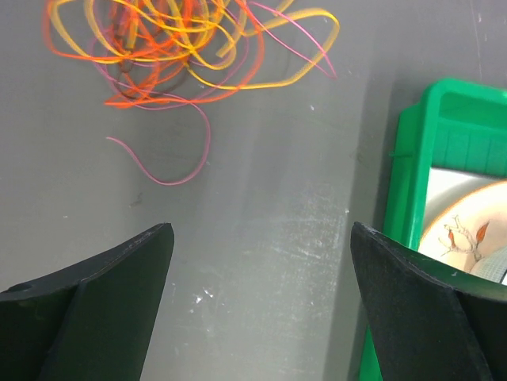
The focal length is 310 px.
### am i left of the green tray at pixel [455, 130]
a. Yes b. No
a. Yes

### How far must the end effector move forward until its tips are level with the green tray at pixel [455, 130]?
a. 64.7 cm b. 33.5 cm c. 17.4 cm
c. 17.4 cm

